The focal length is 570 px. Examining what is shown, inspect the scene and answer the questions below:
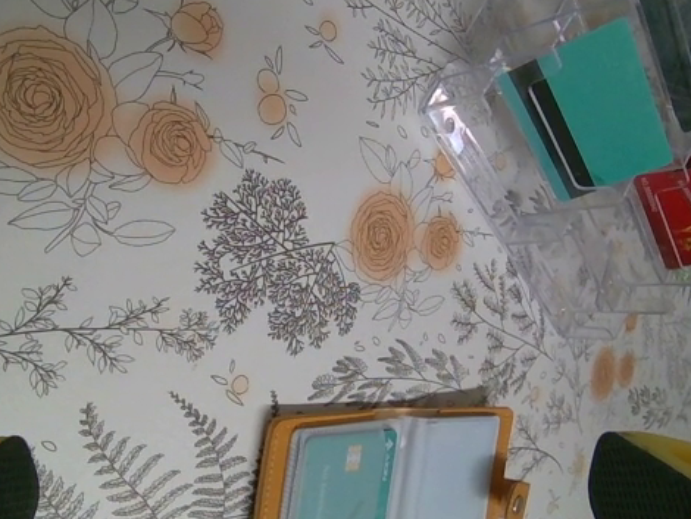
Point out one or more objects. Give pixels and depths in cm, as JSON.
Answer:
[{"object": "tray", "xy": [516, 208], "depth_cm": 32.7}]

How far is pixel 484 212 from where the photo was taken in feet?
1.003

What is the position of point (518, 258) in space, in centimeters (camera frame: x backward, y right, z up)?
(-33.1, 9.7, 0.1)

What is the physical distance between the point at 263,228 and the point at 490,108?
0.497 feet

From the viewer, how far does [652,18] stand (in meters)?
0.256

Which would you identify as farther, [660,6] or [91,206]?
[660,6]

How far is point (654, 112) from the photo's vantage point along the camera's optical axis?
26.6 cm

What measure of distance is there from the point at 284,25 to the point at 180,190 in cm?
7.5

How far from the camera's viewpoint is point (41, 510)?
16.5cm

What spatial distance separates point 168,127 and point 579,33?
0.584 feet

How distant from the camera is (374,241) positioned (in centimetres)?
25.2

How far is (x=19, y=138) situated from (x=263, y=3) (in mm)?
98

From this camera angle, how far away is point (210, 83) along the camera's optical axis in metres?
0.190

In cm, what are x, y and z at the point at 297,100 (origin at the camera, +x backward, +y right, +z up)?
(-21.6, -1.8, 6.0)

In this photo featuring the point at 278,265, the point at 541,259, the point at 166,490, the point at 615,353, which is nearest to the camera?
the point at 166,490

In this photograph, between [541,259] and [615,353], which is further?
[615,353]

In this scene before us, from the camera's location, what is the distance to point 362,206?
0.803 ft

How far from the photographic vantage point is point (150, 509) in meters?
0.190
